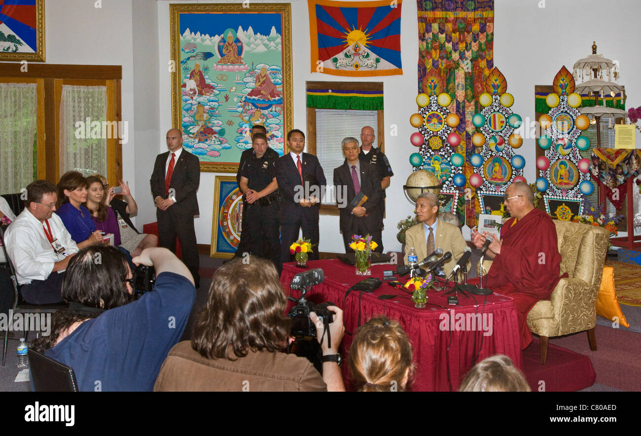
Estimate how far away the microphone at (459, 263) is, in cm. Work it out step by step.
Edge pixels: (468, 246), (447, 281)
Physical size across the line of sight ≈ 22.6 cm
Size in the image = √((468 - 447)² + (281 - 246)²) = 41 px
Focal length ≈ 580 px
Depth = focal length × physical size / size in the image = 580 × 22.6 / 41 = 319.7 cm
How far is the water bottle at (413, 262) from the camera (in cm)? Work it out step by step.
Edge pixels: (411, 247), (413, 276)
Physical size across the line of sight ≈ 18.3 cm
Size in the image = √((413 - 411)² + (276 - 247)²) = 29 px
Depth = focal length × physical size / size in the image = 580 × 18.3 / 29 = 366.0 cm
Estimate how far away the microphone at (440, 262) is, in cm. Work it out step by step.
Edge pixels: (431, 271), (451, 252)
Physical size across the line of sight ≈ 16.0 cm
Size in the image = √((451 - 431)² + (271 - 252)²) = 28 px
Depth = focal length × physical size / size in the image = 580 × 16.0 / 28 = 331.4 cm
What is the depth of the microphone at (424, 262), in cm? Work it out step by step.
Edge pixels: (396, 272), (442, 252)
Physical size across the line of sight ≈ 30.8 cm
Size in the image = √((442 - 396)² + (272 - 252)²) = 50 px
Depth = focal length × physical size / size in the image = 580 × 30.8 / 50 = 357.3 cm
